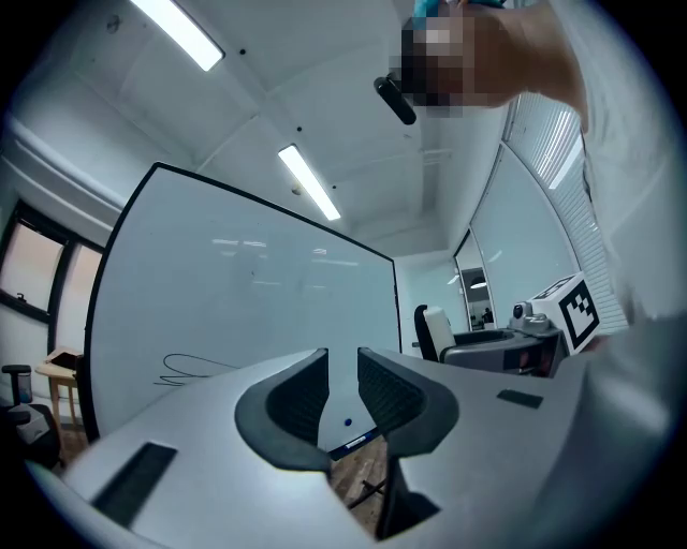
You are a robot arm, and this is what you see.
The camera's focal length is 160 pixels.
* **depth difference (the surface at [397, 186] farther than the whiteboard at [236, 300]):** 2.03 meters
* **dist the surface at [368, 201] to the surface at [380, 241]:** 0.84 meters
